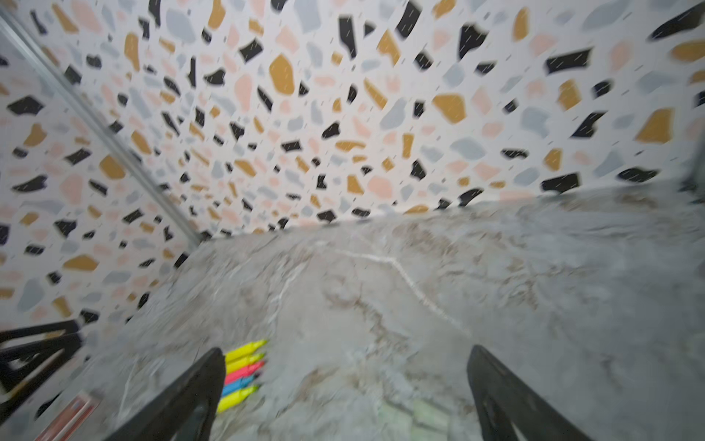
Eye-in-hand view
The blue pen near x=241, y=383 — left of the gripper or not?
Yes
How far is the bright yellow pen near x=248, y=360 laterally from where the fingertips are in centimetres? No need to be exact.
left by 16
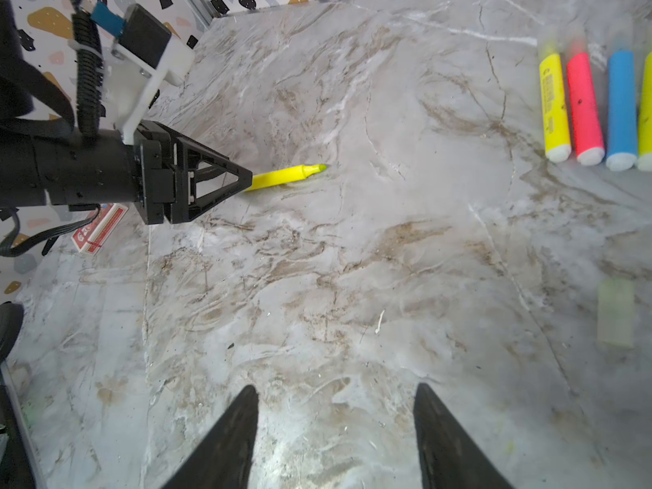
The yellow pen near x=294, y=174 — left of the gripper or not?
Yes
